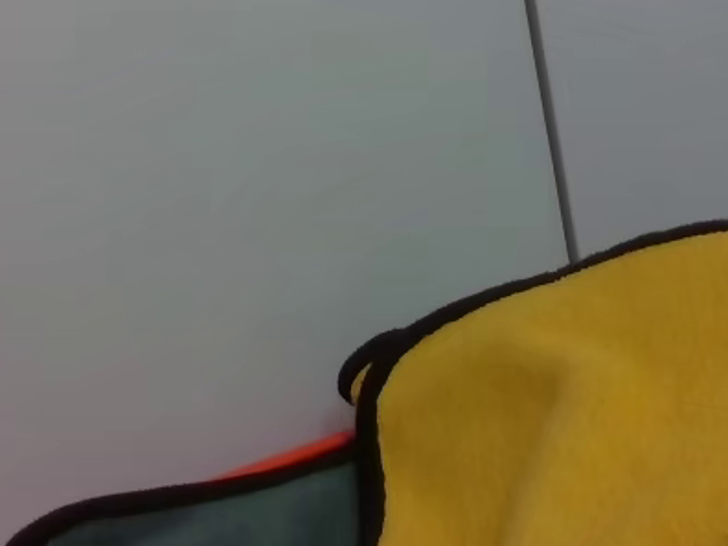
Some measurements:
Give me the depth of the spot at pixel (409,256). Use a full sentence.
Along the camera's viewing axis, the spot at pixel (409,256) is 39.6 cm out.
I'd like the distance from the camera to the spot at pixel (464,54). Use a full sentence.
The distance from the camera to the spot at pixel (464,54) is 40.6 cm.
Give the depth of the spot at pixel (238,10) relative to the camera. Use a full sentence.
The photo places the spot at pixel (238,10) at a depth of 37.1 cm.
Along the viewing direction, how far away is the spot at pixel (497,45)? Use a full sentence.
The distance from the camera to the spot at pixel (497,45) is 41.4 cm.
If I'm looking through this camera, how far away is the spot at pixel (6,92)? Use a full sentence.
The estimated depth of the spot at pixel (6,92) from the camera is 33.8 cm.
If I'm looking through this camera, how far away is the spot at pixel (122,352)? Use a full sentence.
As far as I can tell, the spot at pixel (122,352) is 35.3 cm from the camera.
